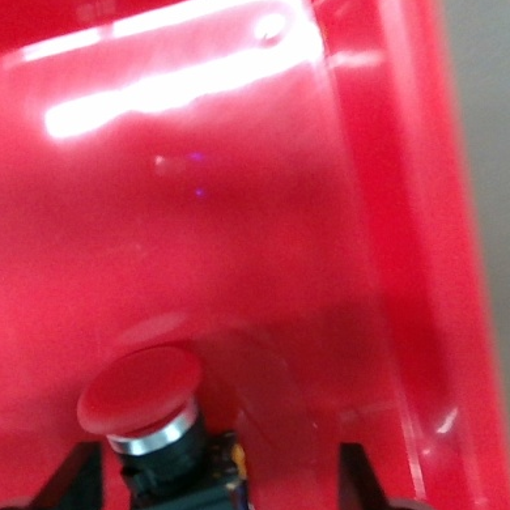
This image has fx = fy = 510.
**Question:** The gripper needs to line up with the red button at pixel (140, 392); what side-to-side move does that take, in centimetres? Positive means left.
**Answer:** +2

